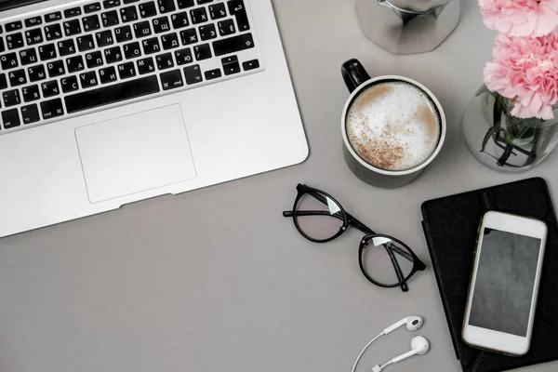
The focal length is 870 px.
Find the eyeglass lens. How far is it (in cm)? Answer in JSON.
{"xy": [386, 259], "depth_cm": 81.6}
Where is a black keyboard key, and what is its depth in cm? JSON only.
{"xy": [112, 94], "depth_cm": 83.0}
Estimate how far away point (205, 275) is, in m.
0.82
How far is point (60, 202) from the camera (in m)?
0.83
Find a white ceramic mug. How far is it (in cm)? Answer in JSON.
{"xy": [352, 157], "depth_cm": 77.6}
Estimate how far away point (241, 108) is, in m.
0.83
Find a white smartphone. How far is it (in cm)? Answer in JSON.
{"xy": [505, 284], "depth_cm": 77.8}
